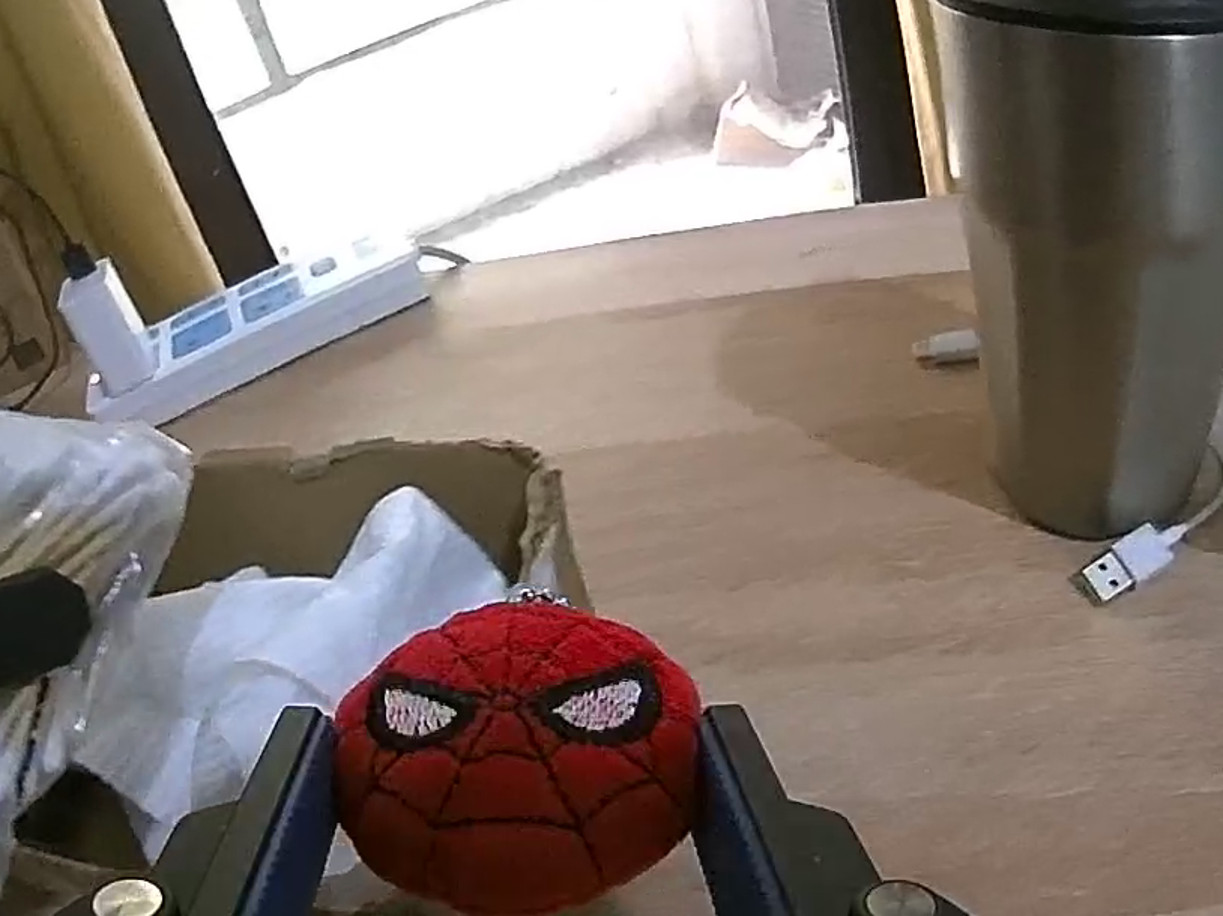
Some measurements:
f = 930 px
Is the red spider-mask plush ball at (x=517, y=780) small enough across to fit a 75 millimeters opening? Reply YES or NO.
YES.
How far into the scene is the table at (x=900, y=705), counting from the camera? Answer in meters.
It's roughly 0.220 meters from the lens.
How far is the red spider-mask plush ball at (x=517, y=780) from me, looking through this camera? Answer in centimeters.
10.7 centimeters.
